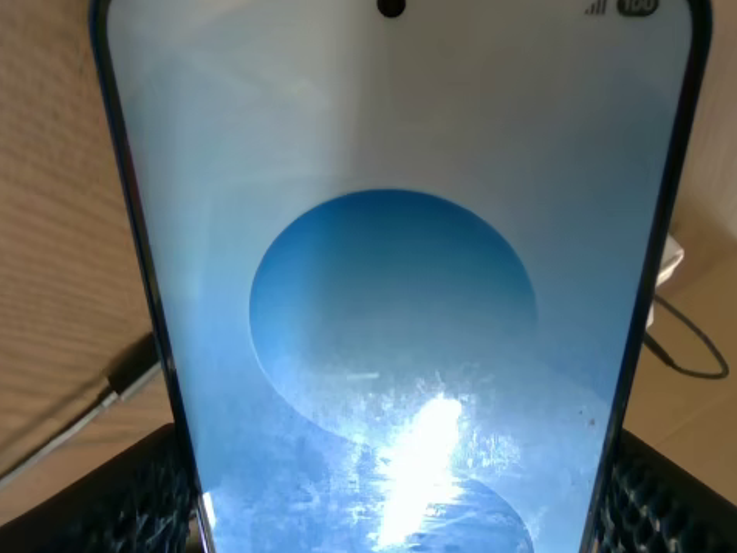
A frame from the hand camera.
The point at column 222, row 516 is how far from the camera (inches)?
I'd estimate 3.8 in.
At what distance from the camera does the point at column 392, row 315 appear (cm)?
Its depth is about 7.7 cm.
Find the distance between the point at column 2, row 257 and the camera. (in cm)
I'd estimate 13.4 cm.
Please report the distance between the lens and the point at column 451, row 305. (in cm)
Roughly 7.5 cm.
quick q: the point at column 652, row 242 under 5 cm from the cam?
nope
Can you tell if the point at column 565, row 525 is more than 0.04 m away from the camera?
yep
